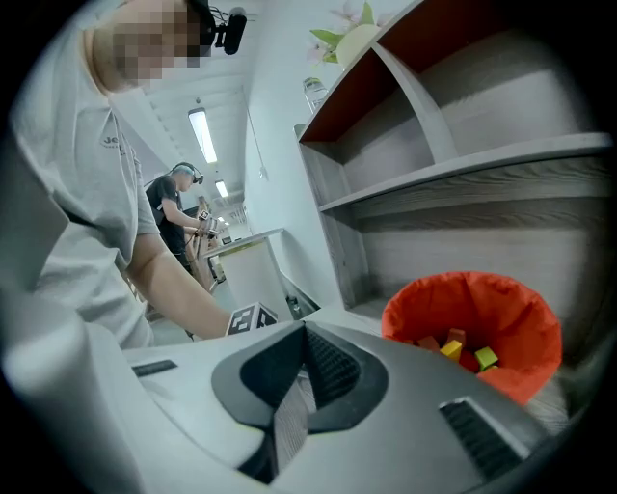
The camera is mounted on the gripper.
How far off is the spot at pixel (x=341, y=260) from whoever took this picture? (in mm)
432 millimetres from the camera.
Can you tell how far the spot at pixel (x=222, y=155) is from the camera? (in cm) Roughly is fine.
It's about 237 centimetres away.
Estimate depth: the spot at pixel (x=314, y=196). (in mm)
I'd say 394 millimetres.
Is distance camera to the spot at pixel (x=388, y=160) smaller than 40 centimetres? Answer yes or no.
Yes.
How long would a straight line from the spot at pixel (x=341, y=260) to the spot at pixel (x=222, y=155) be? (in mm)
It's about 3224 millimetres.
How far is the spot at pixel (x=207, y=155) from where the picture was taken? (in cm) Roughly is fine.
That's 178 centimetres.
